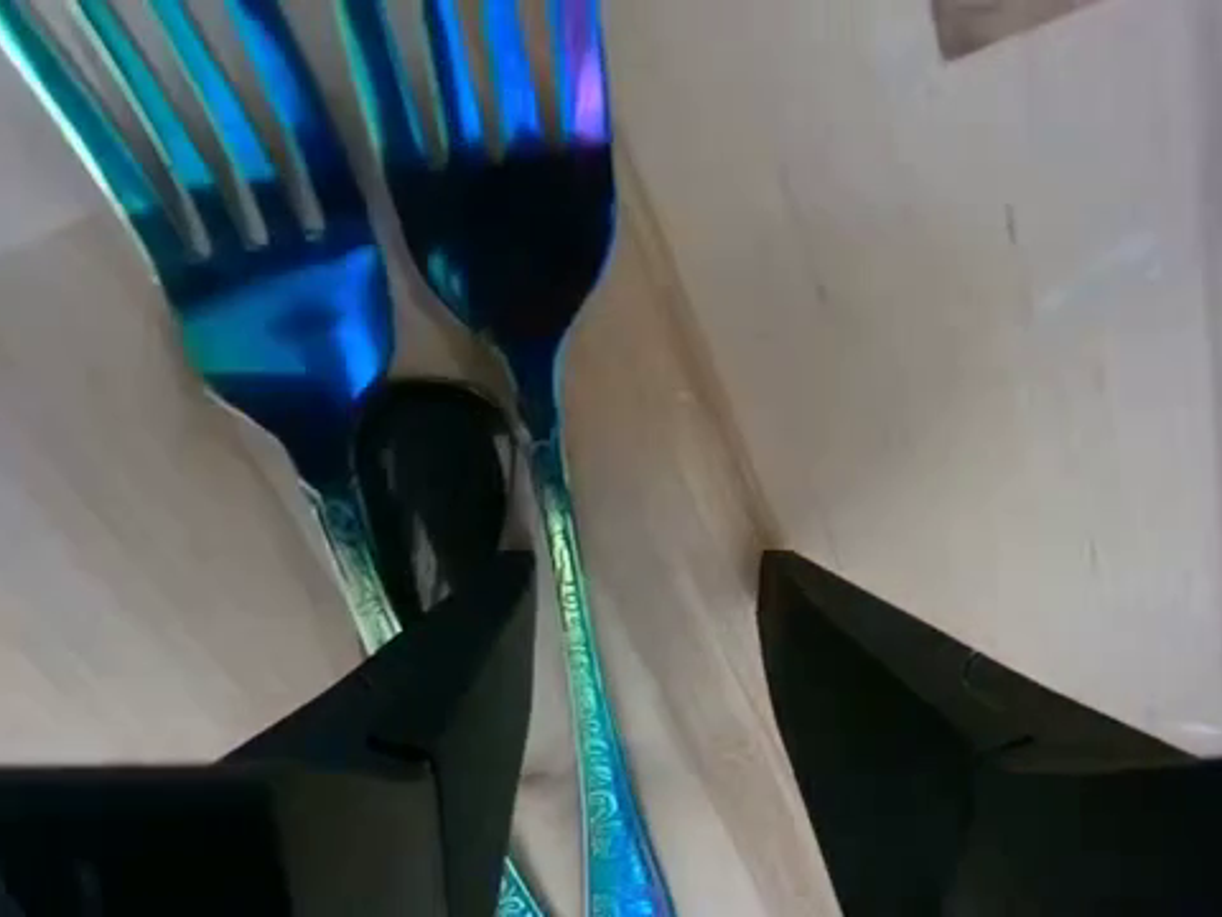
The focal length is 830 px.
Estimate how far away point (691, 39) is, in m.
0.084
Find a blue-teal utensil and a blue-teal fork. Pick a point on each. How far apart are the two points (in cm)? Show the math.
Blue-teal utensil: pixel (502, 212), depth ≈ 8.6 cm
Blue-teal fork: pixel (238, 202), depth ≈ 8.5 cm
Difference across the image ≈ 2.7 cm
Depth difference = 8.6 - 8.5 = 0.1 cm
Total distance = √(difference across the image² + depth difference²) = √(2.7² + 0.1²) = 2.7 cm
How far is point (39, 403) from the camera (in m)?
0.097
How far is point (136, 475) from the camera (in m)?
0.101
